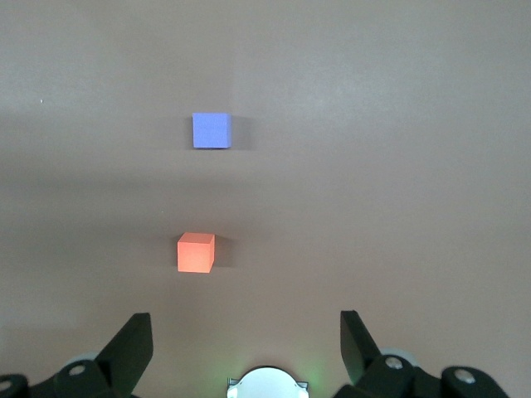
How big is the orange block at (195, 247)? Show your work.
True size ≈ 7.7 cm
Edges: (194, 271), (196, 233)
Size in the image = √((196 - 194)² + (271 - 233)²) = 38 px
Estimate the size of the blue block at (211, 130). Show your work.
True size ≈ 6.5 cm
Edges: (193, 130), (231, 130)
Size in the image = 231 - 193 = 38 px
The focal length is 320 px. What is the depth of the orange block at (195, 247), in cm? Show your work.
Depth = focal length × true size / size in the image = 320 × 7.7 / 38 = 64.8 cm
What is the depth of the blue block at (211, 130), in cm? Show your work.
Depth = focal length × true size / size in the image = 320 × 6.5 / 38 = 54.7 cm
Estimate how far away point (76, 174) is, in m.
0.645
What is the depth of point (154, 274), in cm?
68.8
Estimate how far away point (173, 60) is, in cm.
59.4
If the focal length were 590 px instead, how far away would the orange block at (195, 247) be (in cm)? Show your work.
Depth = focal length × true size / size in the image = 590 × 7.7 / 38 = 119.6 cm
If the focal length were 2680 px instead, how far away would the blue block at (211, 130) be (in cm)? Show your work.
Depth = focal length × true size / size in the image = 2680 × 6.5 / 38 = 458.4 cm
